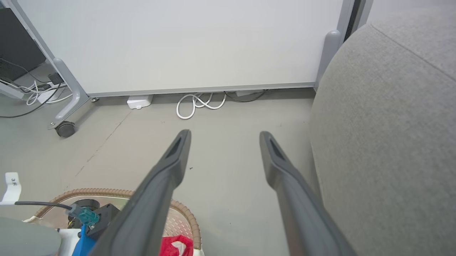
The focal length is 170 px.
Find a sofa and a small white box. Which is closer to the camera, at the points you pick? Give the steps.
Sofa: at (392, 142), depth ≈ 13.7 cm
Small white box: at (139, 102), depth ≈ 73.9 cm
Comparison: 13.7 < 73.9
Closer to the camera: sofa
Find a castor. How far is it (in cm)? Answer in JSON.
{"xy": [65, 129], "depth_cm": 64.7}
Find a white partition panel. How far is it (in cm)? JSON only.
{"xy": [178, 43], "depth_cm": 54.6}
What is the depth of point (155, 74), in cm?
63.5
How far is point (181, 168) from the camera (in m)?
0.085
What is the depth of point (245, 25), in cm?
49.0
